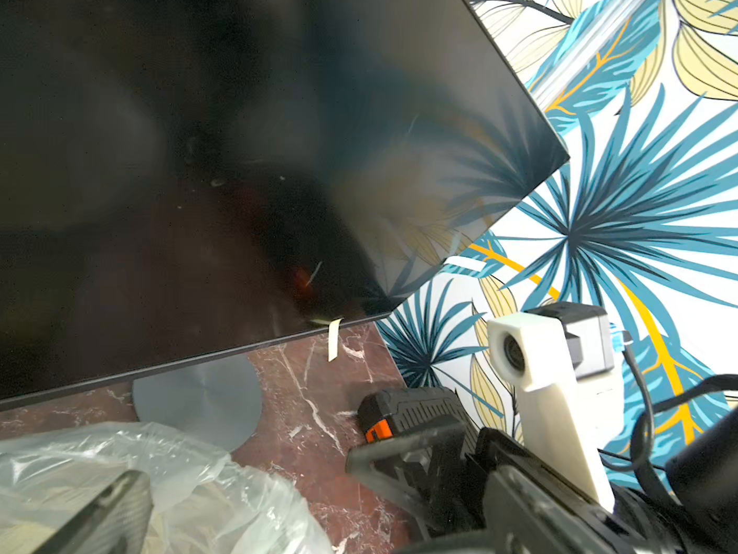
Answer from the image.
Looking down from my wrist, is the pale yellow sticky note at (334, 324) off to my left?
nope
How far does the hand have to reach forward to get level with the pale yellow sticky note at (334, 324)? Give it in centimeters.
38.5
